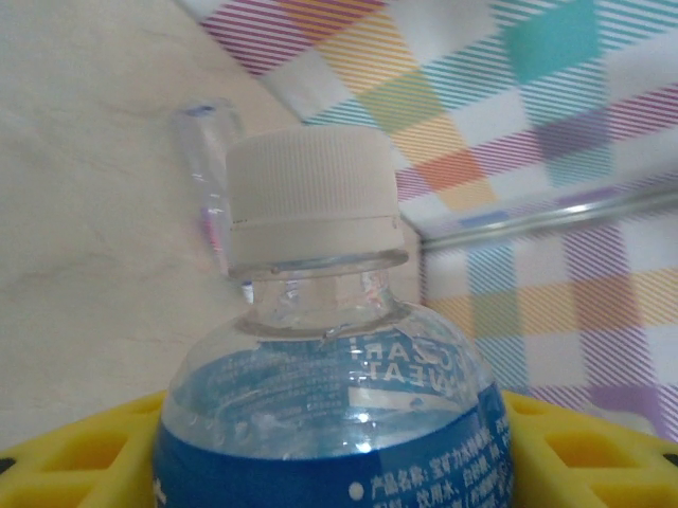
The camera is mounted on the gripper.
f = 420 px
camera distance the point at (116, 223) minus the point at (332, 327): 235 mm
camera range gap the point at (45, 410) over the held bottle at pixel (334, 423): 192 mm
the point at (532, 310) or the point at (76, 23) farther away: the point at (532, 310)
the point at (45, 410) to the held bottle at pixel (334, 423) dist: 270 mm
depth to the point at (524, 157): 618 mm
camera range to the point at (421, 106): 529 mm
